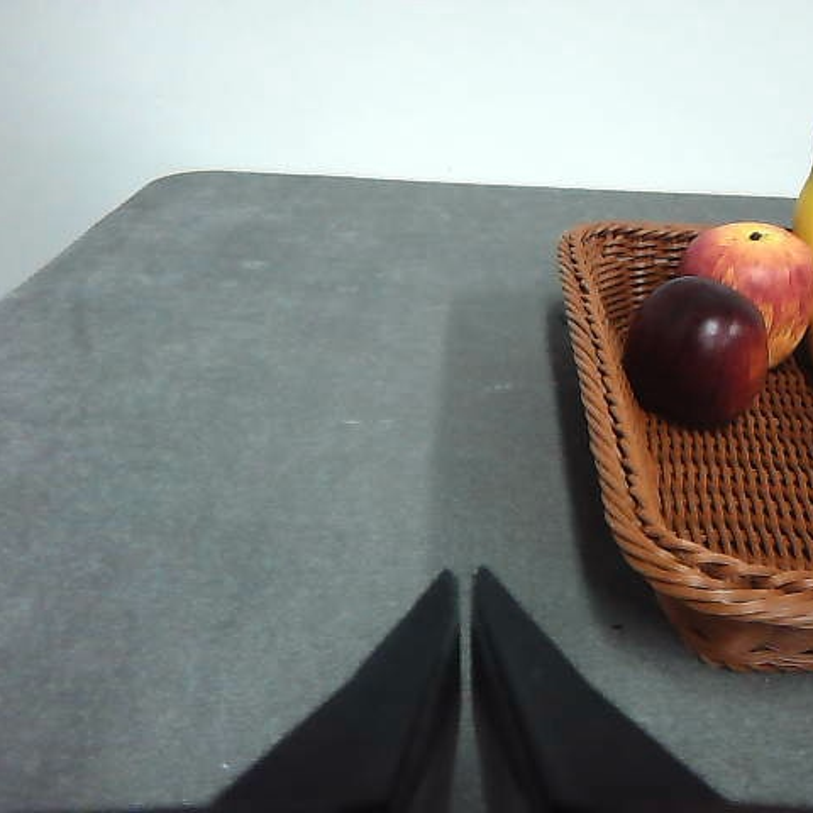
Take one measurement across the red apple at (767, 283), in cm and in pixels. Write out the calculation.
Actual span ≈ 6.5 cm
Edge pixels: (714, 228), (807, 324)
Span in the image = √((807 − 714)² + (324 − 228)²) = 134 px
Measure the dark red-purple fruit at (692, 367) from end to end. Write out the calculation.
Actual span ≈ 6.4 cm
Edge pixels: (677, 421), (718, 283)
Span in the image = √((718 − 677)² + (421 − 283)²) = 144 px
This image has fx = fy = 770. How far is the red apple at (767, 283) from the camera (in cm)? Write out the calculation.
Depth = focal length × actual span / span in the image = 770 × 6.5 / 134 = 37.4 cm
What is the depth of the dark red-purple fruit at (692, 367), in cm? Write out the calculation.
Depth = focal length × actual span / span in the image = 770 × 6.4 / 144 = 34.2 cm
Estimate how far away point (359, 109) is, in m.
0.66
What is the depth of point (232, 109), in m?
0.66
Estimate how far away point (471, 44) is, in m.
0.63
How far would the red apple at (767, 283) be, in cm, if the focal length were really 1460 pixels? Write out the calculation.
Depth = focal length × actual span / span in the image = 1460 × 6.5 / 134 = 70.8 cm
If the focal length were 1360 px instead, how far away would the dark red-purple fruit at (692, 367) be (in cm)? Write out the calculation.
Depth = focal length × actual span / span in the image = 1360 × 6.4 / 144 = 60.4 cm
